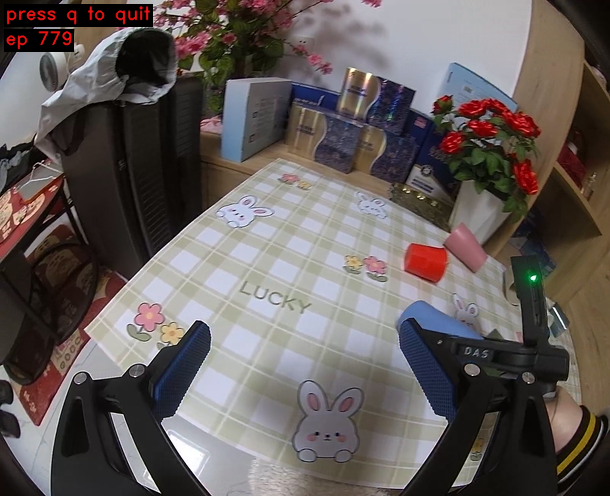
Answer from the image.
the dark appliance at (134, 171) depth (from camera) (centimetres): 39
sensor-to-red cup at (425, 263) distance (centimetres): 36
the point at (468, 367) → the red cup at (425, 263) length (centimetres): 33
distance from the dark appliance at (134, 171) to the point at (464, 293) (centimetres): 74
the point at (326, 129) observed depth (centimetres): 63
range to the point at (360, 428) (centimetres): 20
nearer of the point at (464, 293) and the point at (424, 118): point at (464, 293)
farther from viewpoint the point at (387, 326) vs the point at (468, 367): point at (387, 326)
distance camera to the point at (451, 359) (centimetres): 7
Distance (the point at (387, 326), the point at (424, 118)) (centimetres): 66
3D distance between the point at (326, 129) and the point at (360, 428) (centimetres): 70
